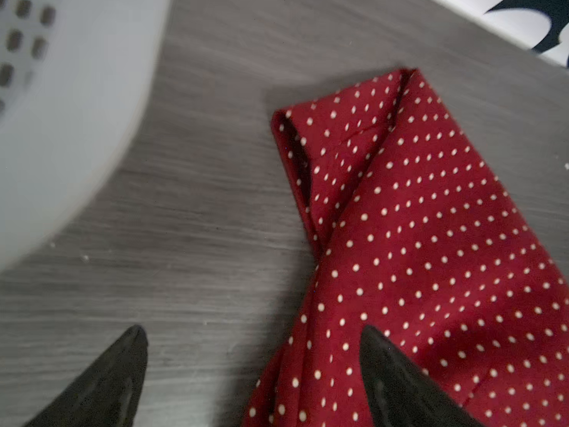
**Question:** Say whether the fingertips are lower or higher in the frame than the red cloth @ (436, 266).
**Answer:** lower

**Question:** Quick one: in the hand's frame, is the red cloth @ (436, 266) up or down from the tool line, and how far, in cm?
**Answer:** down: 3.3 cm

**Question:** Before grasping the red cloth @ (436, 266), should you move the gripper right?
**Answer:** yes

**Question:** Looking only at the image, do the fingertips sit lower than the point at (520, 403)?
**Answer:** no

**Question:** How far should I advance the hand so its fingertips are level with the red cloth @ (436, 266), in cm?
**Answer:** approximately 7.5 cm

